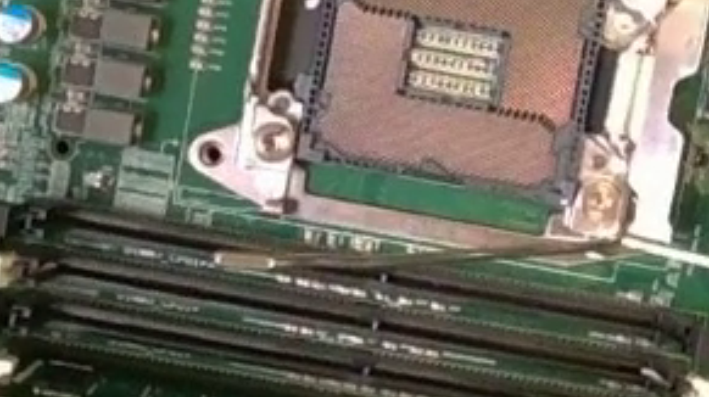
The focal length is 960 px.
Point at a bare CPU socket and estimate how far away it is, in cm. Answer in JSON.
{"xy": [464, 71], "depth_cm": 20.5}
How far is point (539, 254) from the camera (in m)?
0.194
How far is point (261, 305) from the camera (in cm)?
20.5
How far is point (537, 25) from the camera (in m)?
0.203
